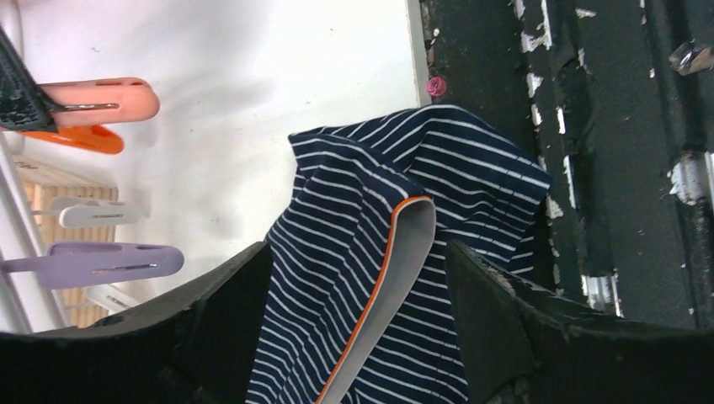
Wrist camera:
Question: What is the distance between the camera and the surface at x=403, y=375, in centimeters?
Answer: It's 16.5 cm away.

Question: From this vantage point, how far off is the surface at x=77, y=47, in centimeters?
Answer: It's 35.5 cm away.

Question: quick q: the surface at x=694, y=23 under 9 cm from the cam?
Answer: no

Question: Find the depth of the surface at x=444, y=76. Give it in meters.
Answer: Depth: 0.178 m.

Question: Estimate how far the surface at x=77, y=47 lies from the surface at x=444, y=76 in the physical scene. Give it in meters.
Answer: Close to 0.377 m.

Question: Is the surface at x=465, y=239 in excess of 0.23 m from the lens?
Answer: no

